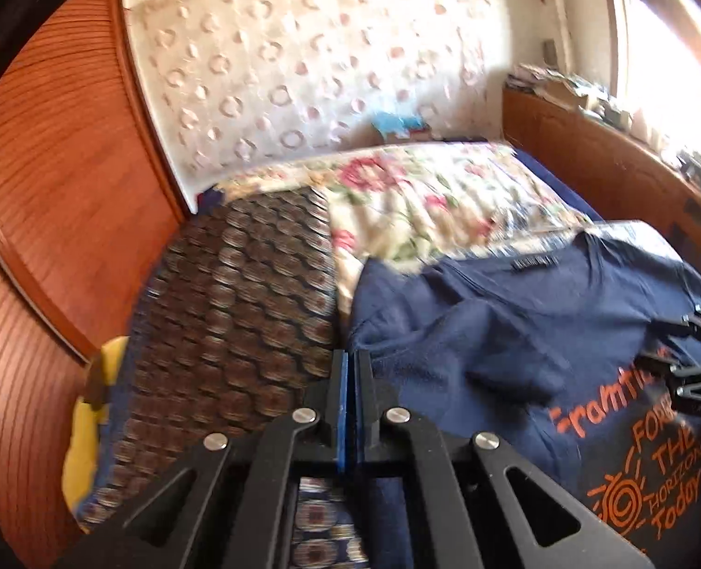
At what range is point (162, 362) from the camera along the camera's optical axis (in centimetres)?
15.2

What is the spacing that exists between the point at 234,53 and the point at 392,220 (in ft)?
5.027

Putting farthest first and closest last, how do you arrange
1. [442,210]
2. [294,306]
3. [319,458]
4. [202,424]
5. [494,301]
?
[442,210]
[494,301]
[294,306]
[202,424]
[319,458]

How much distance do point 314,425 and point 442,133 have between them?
6.887 feet

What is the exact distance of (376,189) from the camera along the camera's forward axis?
913 mm

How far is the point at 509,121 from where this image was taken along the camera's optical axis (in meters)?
1.623

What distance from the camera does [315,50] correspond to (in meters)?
1.278

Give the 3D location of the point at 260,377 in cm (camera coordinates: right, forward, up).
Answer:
(-4.5, 13.2, -4.6)

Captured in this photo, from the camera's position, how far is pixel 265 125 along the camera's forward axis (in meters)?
1.580

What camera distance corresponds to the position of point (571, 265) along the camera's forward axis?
9.35 inches

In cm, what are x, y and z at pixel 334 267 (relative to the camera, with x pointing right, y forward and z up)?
(-1.1, 19.2, 1.2)

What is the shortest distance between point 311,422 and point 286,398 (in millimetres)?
59

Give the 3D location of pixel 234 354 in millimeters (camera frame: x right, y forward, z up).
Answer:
(-63, 144, -38)

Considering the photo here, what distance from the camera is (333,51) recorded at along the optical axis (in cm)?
130.3

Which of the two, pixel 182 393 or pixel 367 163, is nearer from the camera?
pixel 182 393

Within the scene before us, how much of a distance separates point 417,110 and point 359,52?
22.09 inches

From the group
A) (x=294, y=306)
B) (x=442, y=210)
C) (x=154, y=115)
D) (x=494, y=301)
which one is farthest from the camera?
(x=154, y=115)

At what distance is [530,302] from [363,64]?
5.969 feet

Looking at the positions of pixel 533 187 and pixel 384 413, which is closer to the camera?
pixel 384 413

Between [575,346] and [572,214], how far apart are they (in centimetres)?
84.7

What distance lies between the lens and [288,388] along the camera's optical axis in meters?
0.126

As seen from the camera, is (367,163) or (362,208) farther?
(367,163)

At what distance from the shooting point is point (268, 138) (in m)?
1.649
